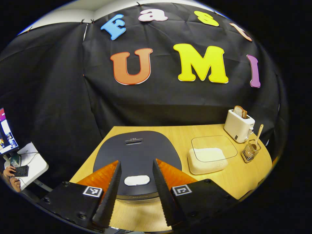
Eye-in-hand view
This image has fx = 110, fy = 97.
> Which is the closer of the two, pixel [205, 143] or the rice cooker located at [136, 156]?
the rice cooker located at [136, 156]
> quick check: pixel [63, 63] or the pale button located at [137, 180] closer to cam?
the pale button located at [137, 180]
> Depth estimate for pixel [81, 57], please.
around 0.578 m
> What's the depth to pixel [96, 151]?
around 0.486 m
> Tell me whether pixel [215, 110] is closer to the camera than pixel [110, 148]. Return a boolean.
false
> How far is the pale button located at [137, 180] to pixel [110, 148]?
around 0.142 m
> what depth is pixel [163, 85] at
around 0.618 m
